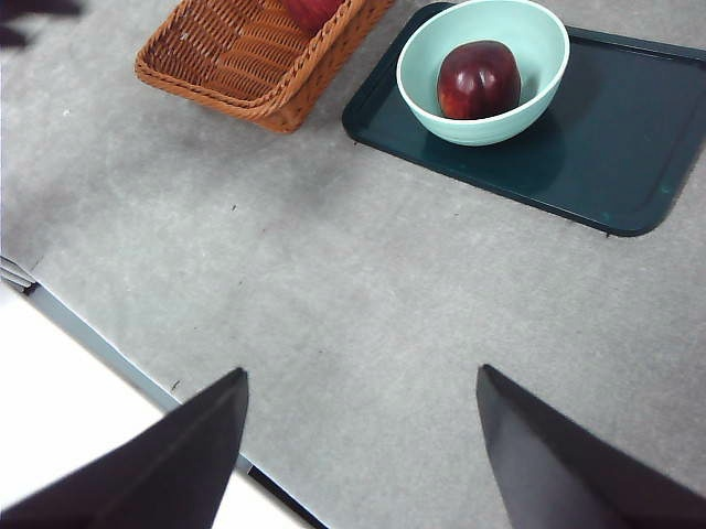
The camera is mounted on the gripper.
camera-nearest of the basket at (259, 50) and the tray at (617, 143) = tray
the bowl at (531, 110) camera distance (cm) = 33.3
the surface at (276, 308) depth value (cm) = 38.4
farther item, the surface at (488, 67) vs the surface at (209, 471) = surface at (488, 67)
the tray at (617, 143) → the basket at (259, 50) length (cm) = 35.8
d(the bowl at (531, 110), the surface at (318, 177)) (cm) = 18.1
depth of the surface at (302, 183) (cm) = 43.2
